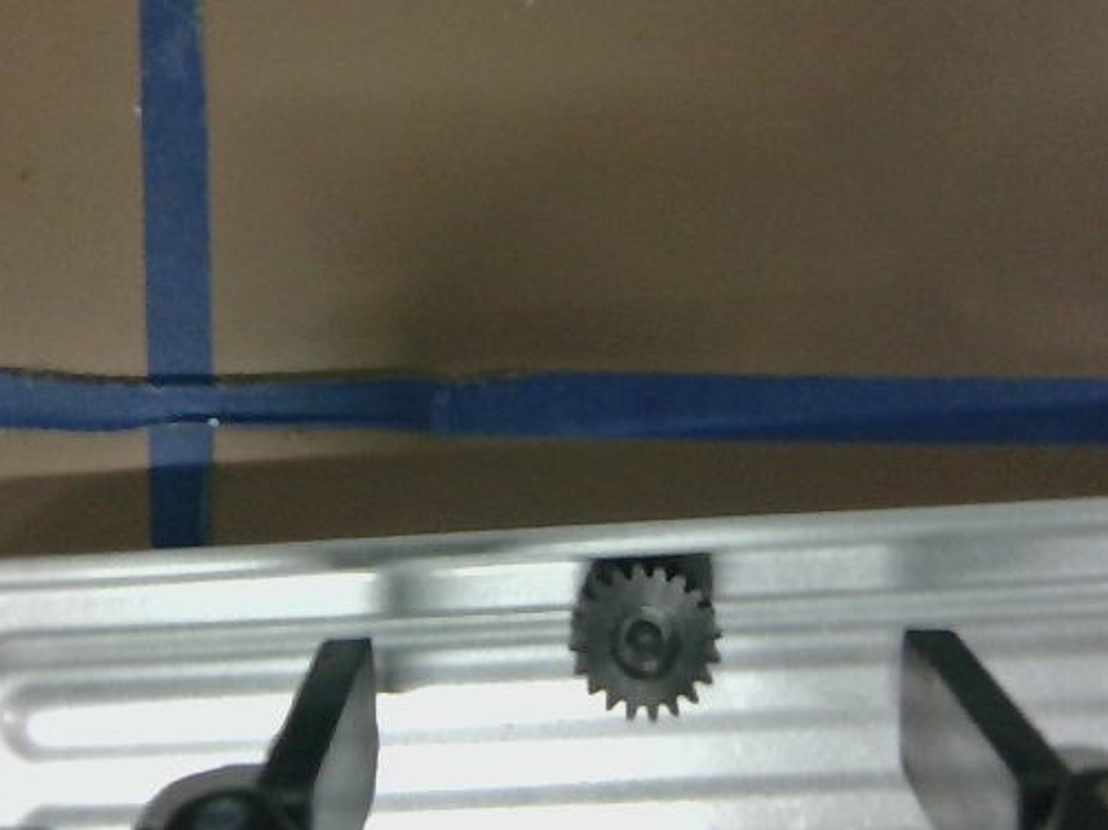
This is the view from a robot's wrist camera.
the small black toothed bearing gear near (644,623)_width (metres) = 0.02
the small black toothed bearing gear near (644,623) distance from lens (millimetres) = 148
